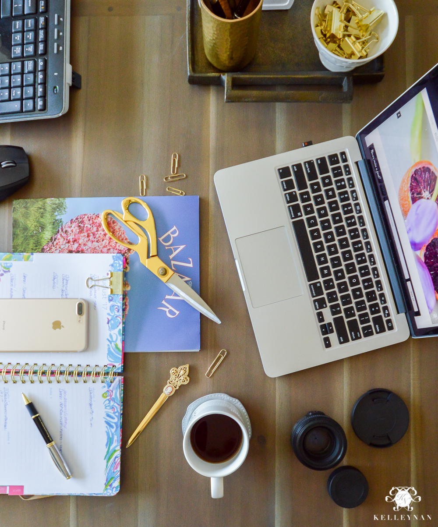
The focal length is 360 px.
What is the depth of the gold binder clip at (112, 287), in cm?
68.5
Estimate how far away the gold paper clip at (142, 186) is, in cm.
70.7
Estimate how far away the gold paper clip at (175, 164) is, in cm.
71.0
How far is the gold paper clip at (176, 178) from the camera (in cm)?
70.8
